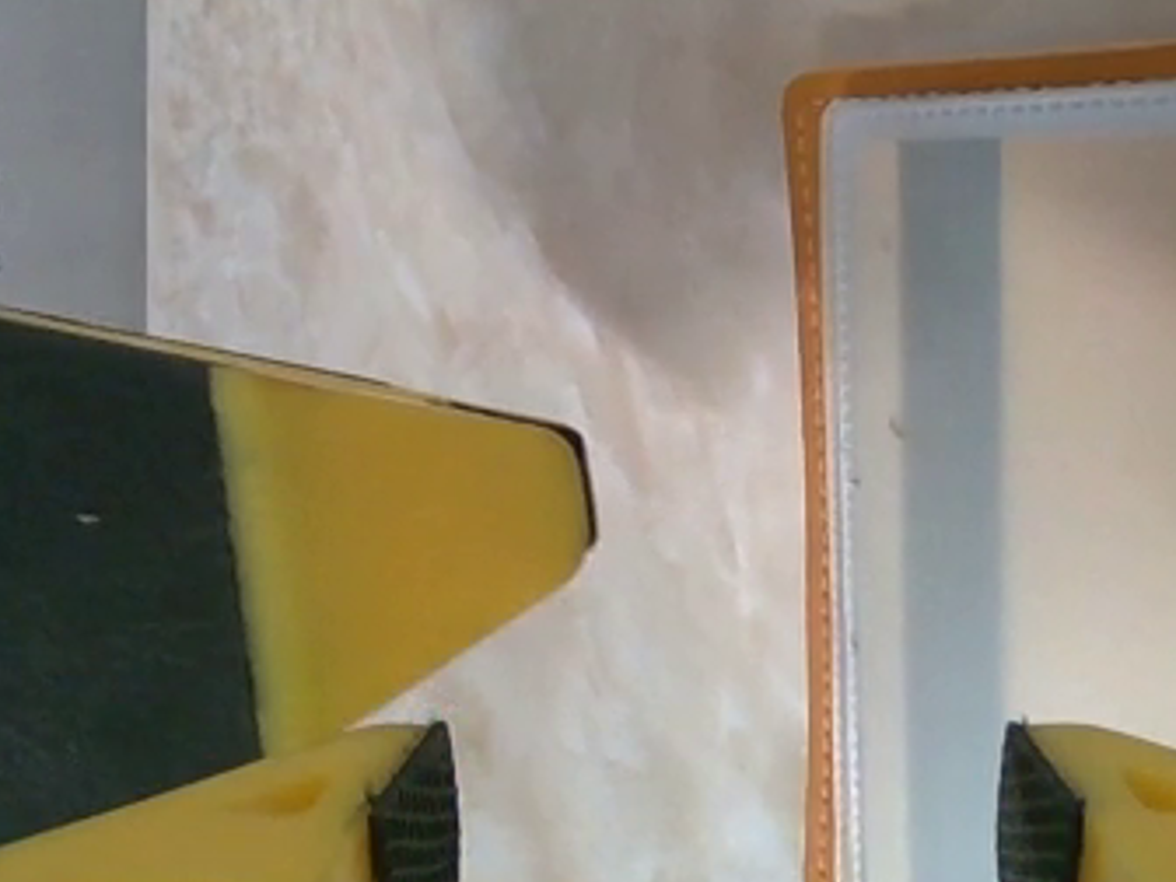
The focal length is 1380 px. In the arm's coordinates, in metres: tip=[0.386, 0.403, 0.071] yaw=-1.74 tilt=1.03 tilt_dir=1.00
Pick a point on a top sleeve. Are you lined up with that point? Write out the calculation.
Top sleeve: at (1142, 467)
Where the gripper would land if lowered vertically: (1146, 653)
Offset right in the picture ~ -0.001 m
Offset up in the picture ~ 0.016 m
Picture right, in the arm's axes = (cos(yaw), sin(yaw)) = (cos(-1.74), sin(-1.74)) = (-0.168, -0.986)
Picture up, in the arm's axes = (-sin(yaw), cos(yaw)) = (0.986, -0.168)
Move = offset right * picture right + offset up * picture up = -0.001 * (-0.168, -0.986) + 0.016 * (0.986, -0.168) = (0.016, -0.002) m
New position = tip + move = (0.386, 0.403) + (0.016, -0.002) = (0.402, 0.401) m
Distance to move = sqrt(0.016**2 + (-0.002)**2) = 0.016 m
Lined up (within 0.02 m)? 0.016 < 0.02, so yes
